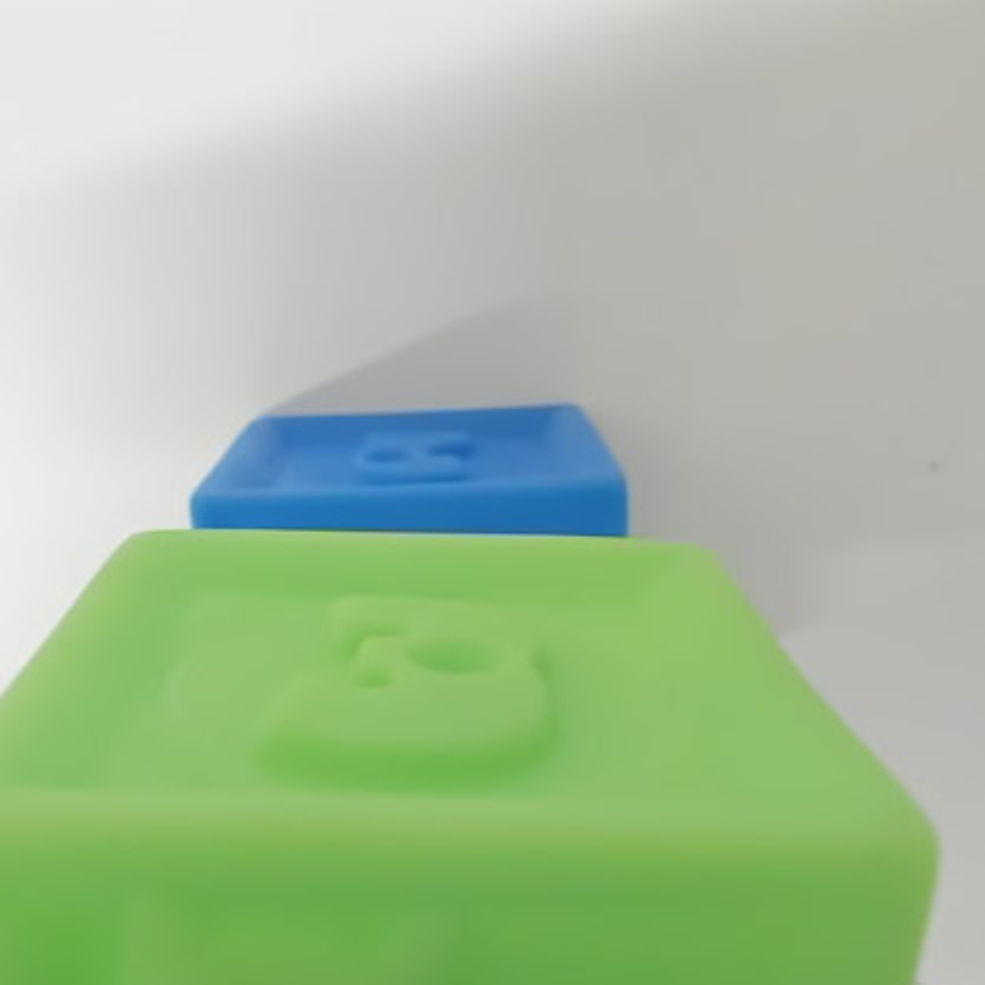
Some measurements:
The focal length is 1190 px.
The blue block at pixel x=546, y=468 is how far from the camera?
approx. 153 millimeters

